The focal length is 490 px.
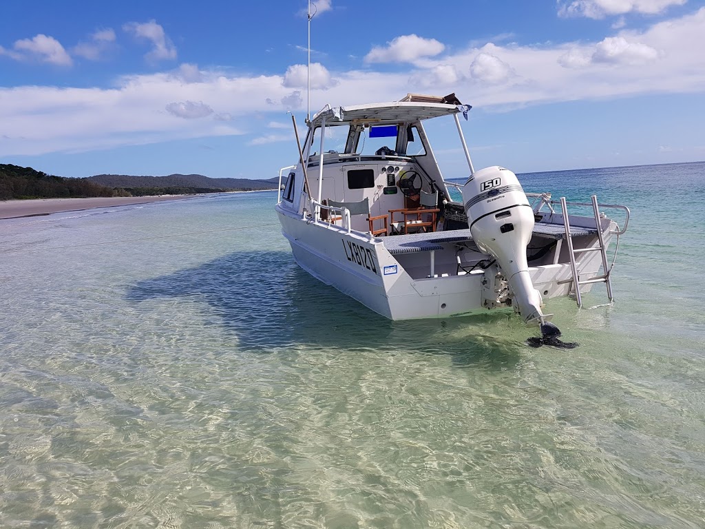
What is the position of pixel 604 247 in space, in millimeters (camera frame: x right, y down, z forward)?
(3304, -221, 6457)

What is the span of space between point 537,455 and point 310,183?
24.2 ft

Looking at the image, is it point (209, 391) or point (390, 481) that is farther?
point (209, 391)

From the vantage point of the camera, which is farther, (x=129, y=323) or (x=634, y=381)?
(x=129, y=323)

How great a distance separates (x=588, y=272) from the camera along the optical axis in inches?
271

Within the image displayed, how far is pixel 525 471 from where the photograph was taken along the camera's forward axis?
3418 millimetres

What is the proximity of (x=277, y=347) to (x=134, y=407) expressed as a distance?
6.29ft

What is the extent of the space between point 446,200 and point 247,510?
7947 mm

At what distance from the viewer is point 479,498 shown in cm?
318

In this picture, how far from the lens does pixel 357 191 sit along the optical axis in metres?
10.4

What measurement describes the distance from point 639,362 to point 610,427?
1666 mm

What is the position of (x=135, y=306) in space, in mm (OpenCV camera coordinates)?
(-3773, 738, 8594)

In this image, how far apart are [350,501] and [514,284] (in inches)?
129

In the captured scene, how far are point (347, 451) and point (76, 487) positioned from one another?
1.93 m

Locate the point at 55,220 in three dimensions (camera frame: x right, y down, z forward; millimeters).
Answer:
(-18497, -2765, 30703)

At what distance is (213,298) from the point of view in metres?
8.97

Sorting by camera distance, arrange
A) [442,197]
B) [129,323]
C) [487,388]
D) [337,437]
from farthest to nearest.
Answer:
1. [442,197]
2. [129,323]
3. [487,388]
4. [337,437]

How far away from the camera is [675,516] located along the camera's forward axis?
9.59ft

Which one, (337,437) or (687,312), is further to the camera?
(687,312)

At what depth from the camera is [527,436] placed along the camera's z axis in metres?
3.87

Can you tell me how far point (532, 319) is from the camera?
17.7 feet

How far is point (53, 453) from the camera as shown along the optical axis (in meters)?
3.92

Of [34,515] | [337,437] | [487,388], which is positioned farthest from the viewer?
[487,388]
